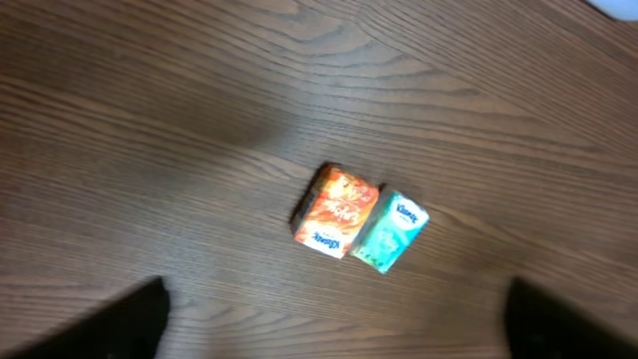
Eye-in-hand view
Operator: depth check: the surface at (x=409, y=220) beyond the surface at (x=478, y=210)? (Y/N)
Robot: N
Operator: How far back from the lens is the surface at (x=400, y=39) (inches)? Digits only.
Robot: 10.9
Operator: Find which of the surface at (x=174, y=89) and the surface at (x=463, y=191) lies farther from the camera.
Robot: surface at (x=463, y=191)
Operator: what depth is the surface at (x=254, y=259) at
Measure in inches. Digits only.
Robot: 12.4
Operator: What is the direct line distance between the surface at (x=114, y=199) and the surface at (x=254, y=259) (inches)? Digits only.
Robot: 5.2
